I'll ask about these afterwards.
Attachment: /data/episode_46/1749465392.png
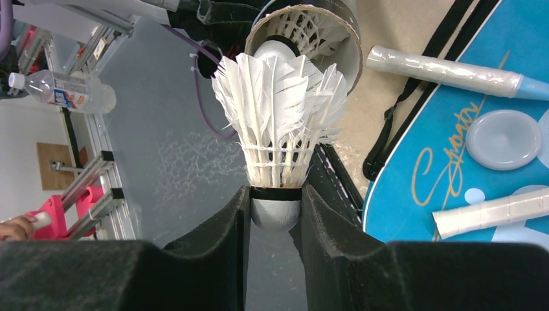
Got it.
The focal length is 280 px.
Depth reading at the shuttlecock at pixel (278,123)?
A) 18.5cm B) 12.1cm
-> B
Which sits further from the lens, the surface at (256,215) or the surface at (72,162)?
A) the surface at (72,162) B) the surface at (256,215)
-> A
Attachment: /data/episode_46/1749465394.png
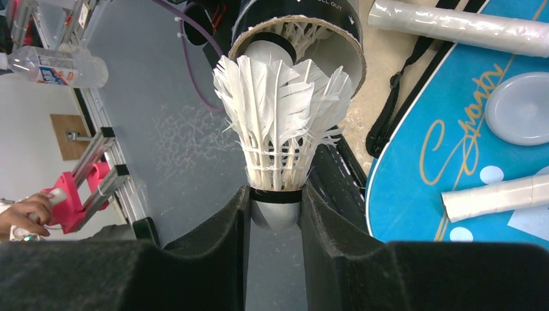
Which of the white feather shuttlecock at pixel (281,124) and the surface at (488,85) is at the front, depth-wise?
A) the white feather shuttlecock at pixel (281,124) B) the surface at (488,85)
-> A
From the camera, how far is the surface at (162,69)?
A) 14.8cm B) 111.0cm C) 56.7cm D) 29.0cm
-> C
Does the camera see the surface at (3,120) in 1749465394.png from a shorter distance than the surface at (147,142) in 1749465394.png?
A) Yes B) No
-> B
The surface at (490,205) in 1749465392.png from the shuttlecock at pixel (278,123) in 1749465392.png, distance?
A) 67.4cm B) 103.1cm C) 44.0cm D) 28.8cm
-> D
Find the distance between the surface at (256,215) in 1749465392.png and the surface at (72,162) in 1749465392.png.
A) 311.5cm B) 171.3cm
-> A
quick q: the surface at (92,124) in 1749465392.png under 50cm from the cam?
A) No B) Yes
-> A
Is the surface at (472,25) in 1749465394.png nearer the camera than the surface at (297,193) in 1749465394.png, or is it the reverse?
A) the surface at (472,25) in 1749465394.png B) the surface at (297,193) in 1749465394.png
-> B
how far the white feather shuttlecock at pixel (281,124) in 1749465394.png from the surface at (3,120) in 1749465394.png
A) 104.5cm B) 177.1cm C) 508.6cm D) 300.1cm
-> D
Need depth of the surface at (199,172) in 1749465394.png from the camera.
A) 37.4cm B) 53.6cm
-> B
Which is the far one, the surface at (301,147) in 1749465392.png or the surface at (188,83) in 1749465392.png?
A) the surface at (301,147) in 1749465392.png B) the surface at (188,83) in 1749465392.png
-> B
